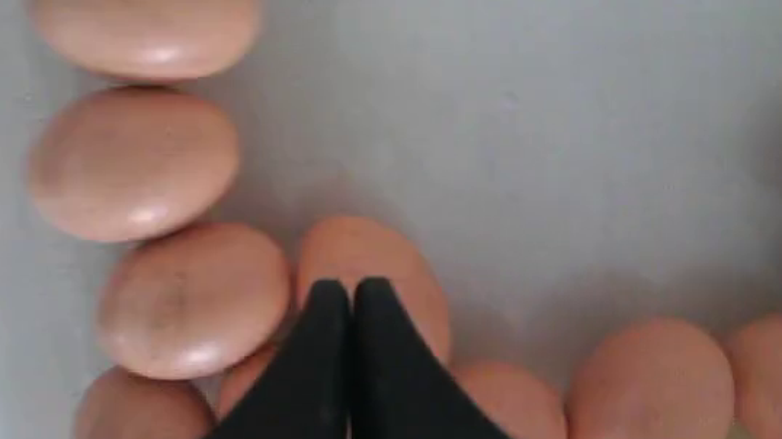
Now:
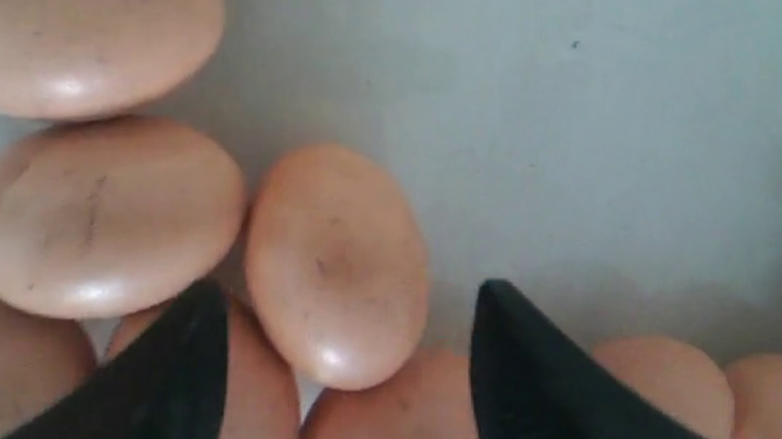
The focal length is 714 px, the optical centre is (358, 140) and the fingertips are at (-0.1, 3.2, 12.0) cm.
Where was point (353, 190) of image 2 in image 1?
[358, 246]
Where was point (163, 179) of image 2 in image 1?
[224, 265]
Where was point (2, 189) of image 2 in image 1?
[116, 294]
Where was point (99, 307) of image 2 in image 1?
[203, 366]
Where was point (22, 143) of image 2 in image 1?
[122, 259]
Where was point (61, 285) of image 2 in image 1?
[174, 353]
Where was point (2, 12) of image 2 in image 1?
[88, 175]
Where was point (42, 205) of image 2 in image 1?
[146, 300]
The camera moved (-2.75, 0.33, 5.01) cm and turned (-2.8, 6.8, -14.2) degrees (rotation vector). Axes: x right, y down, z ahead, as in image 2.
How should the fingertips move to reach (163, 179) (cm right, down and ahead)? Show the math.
In image 1: (224, 265)
Lens distortion: small
Corrected for the turn = (224, 265) rotated by (2.8, -6.8, 14.2) degrees = (113, 185)
Disparity in x = 113 - 163 = -50 px
Pixels from centre = 113 - 358 = -245 px
Depth = (focal length * move right - pixels from centre * move ahead) / disparity = (714 * (-2.75) - (-245) * 5.01) / (-50) = (-1963.5 - (-1227.45)) / (-50) = -736.05 / (-50) = 14.7 cm
Right of the camera = (x - centre x) * depth / focal length = (163 - 358) * 14.7 / 714 = -4.0 cm
Down from the camera = (y - centre y) * depth / focal length = (179 - 140) * 14.7 / 714 = 0.8 cm
From the fingertips = (right, down, depth) - fingertips = (-4.0, 0.8, 14.7) - (-0.1, 3.2, 12.0) = (-3.9, -2.4, 2.7) cm
Would the fingertips close on that exact spot? no
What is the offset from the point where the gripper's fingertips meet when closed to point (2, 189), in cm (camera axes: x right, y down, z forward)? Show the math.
In image 1: (116, 294)
Lens distortion: small
Corrected for the turn = (116, 294) rotated by (2.8, -6.8, 14.2) degrees = (-8, 188)
Disparity in x = -8 - 2 = -10 px
Pixels from centre = -8 - 358 = -366 px
Depth = (focal length * move right - pixels from centre * move ahead) / disparity = (714 * (-2.75) - (-366) * 5.01) / (-10) = (-1963.5 - (-1833.66)) / (-10) = -129.84 / (-10) = 13.0 cm
Right of the camera = (x - centre x) * depth / focal length = (2 - 358) * 13.0 / 714 = -6.5 cm
Down from the camera = (y - centre y) * depth / focal length = (189 - 140) * 13.0 / 714 = 0.9 cm
From the fingertips = (right, down, depth) - fingertips = (-6.5, 0.9, 13.0) - (-0.1, 3.2, 12.0) = (-6.4, -2.3, 1.0) cm
Would the fingertips close on that exact spot? no
